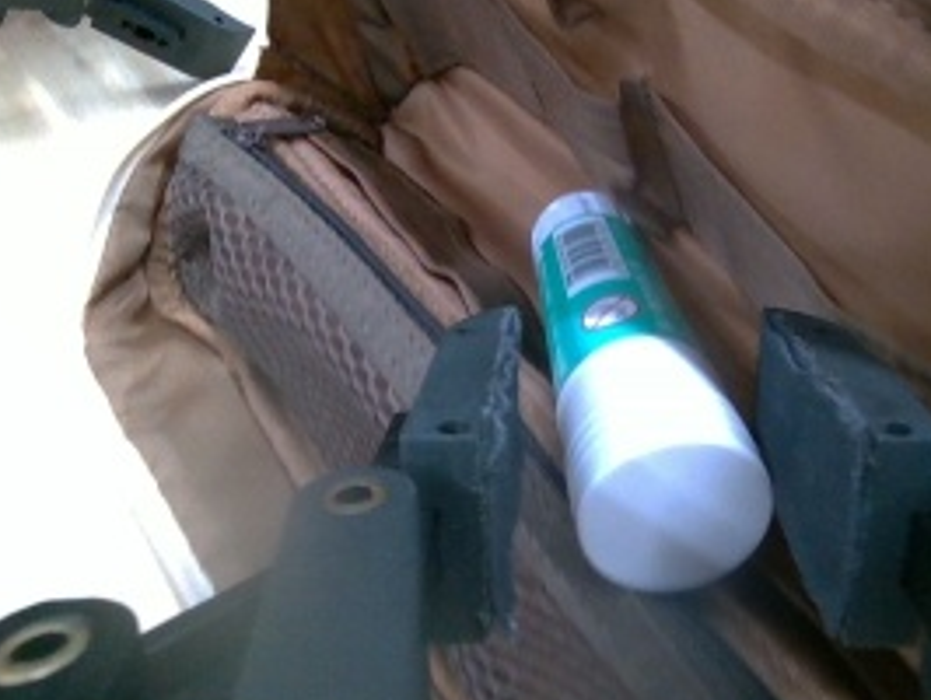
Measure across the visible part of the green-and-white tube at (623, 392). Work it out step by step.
True size ≈ 2.0 cm
Opposite edges: (558, 406), (713, 375)
Size in the image = √((713 - 558)² + (406 - 375)²) = 158 px
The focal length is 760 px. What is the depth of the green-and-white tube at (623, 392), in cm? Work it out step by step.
Depth = focal length · true size / size in the image = 760 · 2.0 / 158 = 9.6 cm
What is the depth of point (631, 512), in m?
0.084
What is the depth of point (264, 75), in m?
0.186
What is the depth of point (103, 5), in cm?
21.5
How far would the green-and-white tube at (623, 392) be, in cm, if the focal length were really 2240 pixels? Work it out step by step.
Depth = focal length · true size / size in the image = 2240 · 2.0 / 158 = 28.4 cm
